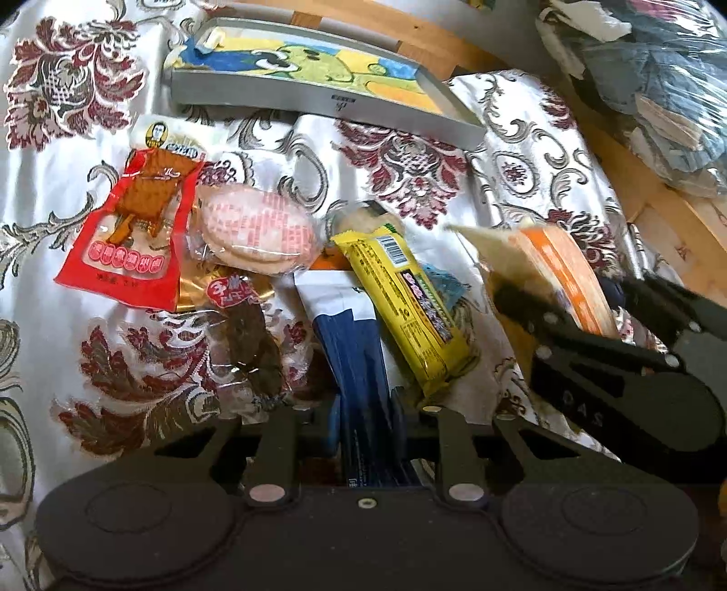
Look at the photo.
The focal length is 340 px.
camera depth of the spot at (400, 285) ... 20 centimetres
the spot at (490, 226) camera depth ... 31 centimetres
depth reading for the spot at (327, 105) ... 29 centimetres
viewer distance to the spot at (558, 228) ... 18 centimetres
